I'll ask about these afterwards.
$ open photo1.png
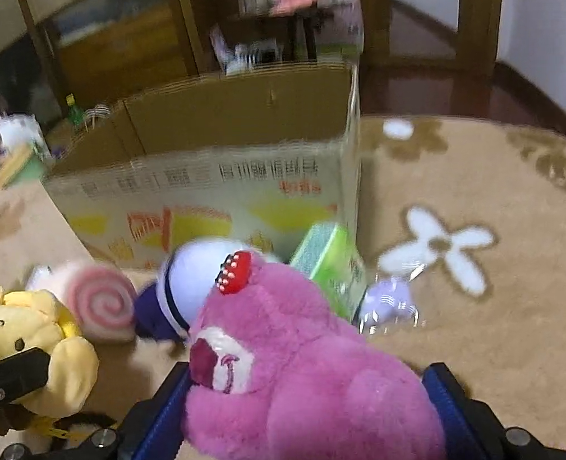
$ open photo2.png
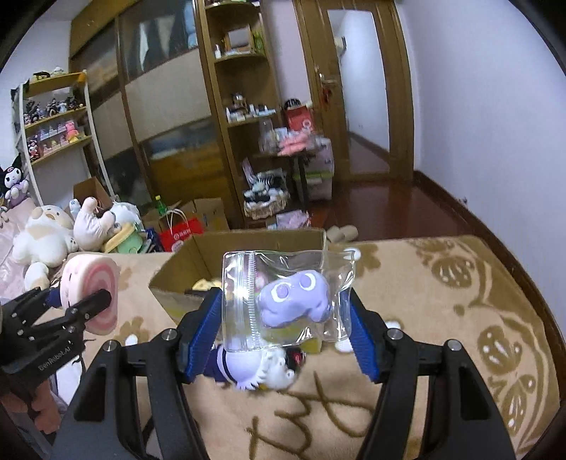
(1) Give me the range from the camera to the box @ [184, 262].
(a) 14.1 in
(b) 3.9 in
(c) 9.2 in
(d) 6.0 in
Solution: a
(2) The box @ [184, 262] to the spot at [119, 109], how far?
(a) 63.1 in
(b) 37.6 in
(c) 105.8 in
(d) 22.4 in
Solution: a
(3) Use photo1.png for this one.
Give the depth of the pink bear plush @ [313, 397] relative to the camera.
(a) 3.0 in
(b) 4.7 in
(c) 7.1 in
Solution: a
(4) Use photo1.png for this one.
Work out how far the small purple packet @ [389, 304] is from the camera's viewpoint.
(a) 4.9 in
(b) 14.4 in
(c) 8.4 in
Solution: c
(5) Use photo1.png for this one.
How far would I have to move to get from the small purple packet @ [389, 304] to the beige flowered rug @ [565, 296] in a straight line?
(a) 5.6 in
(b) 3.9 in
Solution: a
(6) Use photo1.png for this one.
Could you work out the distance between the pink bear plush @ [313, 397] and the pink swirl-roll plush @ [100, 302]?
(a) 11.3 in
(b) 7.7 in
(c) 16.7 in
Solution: b
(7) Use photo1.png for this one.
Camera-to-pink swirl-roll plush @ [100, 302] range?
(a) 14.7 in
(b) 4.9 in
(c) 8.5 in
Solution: c
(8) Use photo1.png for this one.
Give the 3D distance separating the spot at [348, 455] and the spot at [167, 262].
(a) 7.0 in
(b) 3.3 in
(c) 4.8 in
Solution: a
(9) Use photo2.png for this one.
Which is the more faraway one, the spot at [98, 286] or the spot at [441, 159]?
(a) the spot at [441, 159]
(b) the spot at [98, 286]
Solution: a
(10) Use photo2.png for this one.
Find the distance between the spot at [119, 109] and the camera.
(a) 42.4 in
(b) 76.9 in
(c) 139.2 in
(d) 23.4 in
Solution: a
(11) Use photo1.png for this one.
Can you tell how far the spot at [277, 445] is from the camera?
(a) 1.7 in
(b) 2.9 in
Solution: b
